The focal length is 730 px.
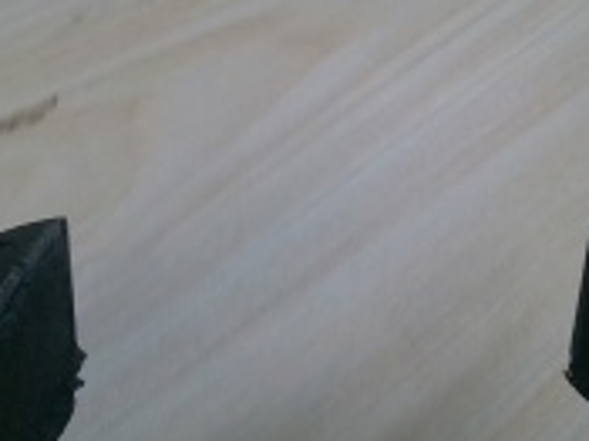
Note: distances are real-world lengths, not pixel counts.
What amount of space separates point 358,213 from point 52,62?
0.281ft

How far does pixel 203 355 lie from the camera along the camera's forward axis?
5.62 inches

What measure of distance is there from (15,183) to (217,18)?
2.71 inches

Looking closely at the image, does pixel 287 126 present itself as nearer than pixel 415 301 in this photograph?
No

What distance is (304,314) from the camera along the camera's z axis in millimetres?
149

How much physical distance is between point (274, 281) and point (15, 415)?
80 mm

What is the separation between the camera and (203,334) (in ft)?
0.475

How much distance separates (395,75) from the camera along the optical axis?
7.24 inches

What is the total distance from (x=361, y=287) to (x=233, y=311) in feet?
0.089

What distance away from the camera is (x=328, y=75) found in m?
0.182

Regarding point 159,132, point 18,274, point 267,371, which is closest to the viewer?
point 18,274

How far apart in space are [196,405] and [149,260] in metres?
0.033

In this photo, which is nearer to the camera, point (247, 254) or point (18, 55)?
point (247, 254)

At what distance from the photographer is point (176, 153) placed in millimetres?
167

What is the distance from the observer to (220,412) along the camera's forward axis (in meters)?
0.137

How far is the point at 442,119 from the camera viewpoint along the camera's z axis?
0.582ft

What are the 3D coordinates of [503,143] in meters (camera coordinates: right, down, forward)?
(0.049, -0.018, 0.175)

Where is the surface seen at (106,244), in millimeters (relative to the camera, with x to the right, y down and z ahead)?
(-40, 5, 154)

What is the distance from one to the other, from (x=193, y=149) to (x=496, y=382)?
0.270 feet

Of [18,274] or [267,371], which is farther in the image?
[267,371]

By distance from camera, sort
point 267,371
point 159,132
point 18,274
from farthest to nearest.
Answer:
point 159,132, point 267,371, point 18,274

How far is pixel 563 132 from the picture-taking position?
0.583 ft

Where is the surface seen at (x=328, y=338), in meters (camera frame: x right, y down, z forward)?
(0.006, 0.023, 0.146)
